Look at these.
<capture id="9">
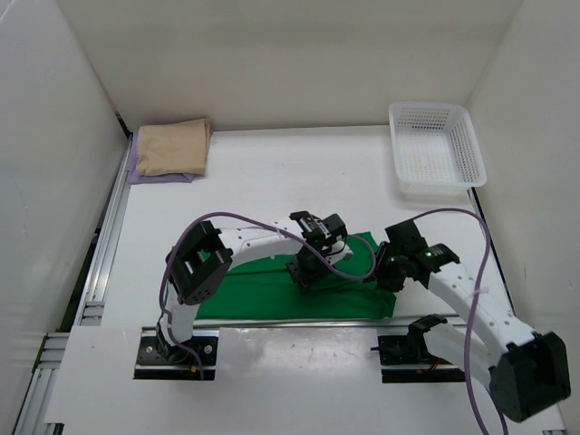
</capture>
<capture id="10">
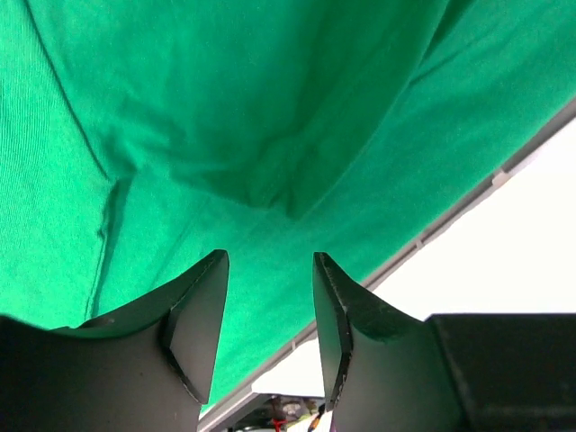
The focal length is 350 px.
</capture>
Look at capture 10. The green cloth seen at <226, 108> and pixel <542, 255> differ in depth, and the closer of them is the green cloth seen at <226, 108>.
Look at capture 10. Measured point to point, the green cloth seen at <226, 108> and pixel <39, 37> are 2.3 inches apart.
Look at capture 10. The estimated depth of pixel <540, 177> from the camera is 6.7 inches.
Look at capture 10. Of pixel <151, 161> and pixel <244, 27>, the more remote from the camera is pixel <151, 161>.
